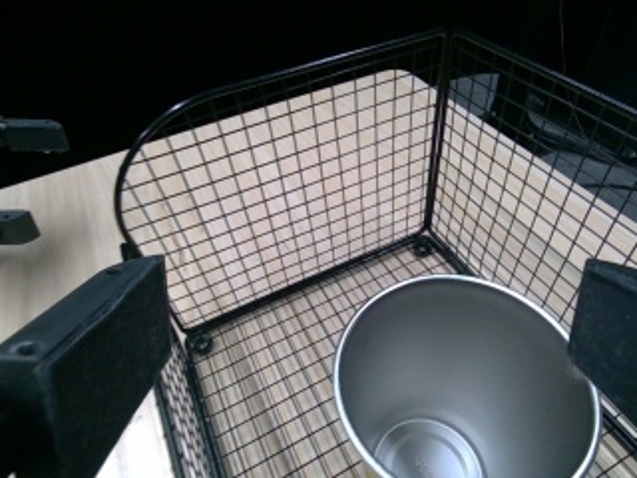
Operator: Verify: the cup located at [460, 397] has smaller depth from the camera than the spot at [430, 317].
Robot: no
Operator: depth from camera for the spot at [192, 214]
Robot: about 398 mm
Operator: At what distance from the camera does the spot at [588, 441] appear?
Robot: about 134 mm
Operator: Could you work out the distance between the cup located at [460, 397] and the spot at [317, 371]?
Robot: about 92 mm
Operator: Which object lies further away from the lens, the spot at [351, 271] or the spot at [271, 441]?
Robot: the spot at [351, 271]
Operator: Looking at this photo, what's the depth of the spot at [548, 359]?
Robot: about 161 mm
